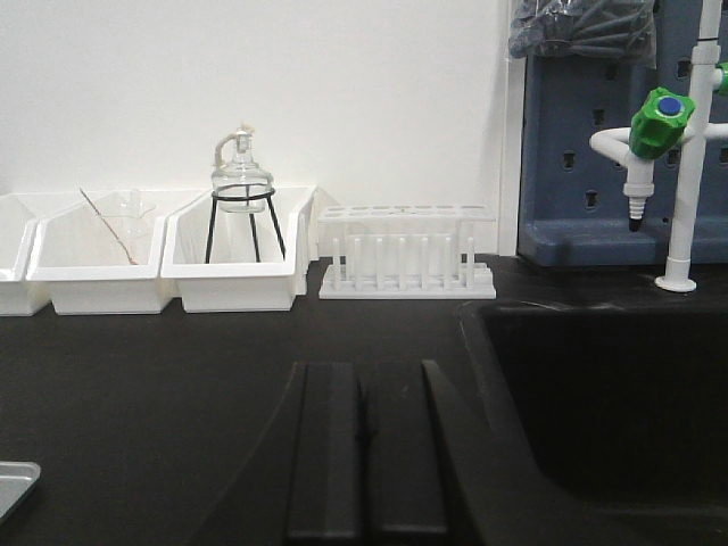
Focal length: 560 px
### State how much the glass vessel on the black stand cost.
I can't tell its price from a photo.

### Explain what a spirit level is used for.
It's used to check whether a surface is perfectly horizontal or vertical.

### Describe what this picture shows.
A black lab-style bench with a sunken black basin on the right, white bins, a glass vessel on a black tripod stand and a white rack along the back, and a white tap with a green knob.

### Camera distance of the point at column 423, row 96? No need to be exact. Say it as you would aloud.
Seventy-nine centimetres.

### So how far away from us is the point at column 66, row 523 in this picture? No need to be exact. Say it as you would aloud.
Thirty-six centimetres.

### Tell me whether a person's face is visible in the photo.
No, there isn't one.

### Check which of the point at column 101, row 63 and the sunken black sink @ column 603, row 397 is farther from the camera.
The point at column 101, row 63.

